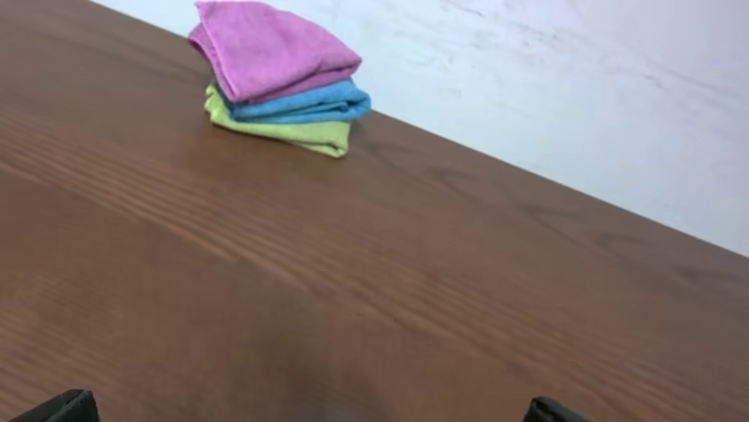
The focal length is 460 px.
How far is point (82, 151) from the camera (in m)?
0.393
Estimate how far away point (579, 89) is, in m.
0.561
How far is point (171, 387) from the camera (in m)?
0.266
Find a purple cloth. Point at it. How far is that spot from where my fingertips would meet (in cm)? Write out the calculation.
Where the fingertips would meet: at (303, 416), depth ≈ 9.5 cm
Purple cloth: at (277, 57), depth ≈ 44.9 cm
Ahead = object depth − fingertip depth = 44.9 − 9.5 = 35.4 cm
Right of the fingertips ≈ -3.0 cm
Down from the fingertips ≈ -22.7 cm
Straight-line distance = √(ahead² + right² + down²) = √(35.4² + (-3.0)² + (-22.7)²) = 42.2 cm
